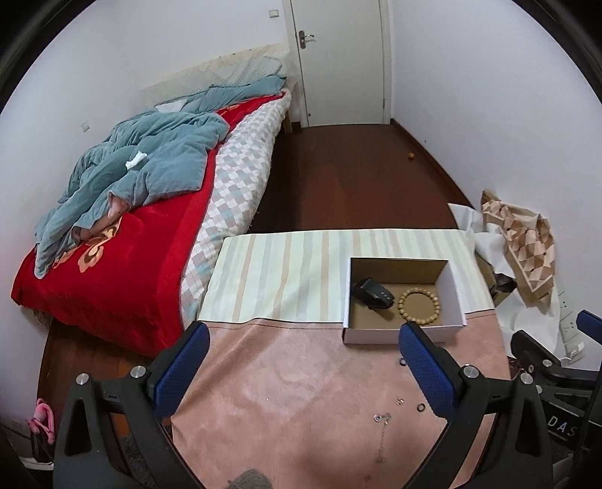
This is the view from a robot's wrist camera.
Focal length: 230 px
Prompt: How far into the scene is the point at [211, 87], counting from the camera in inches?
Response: 62.3 in, roughly.

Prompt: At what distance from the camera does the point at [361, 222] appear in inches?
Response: Approximately 45.1 in.

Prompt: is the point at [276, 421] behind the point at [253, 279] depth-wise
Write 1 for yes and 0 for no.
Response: 0

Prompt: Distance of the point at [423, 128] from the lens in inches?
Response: Approximately 56.0 in.

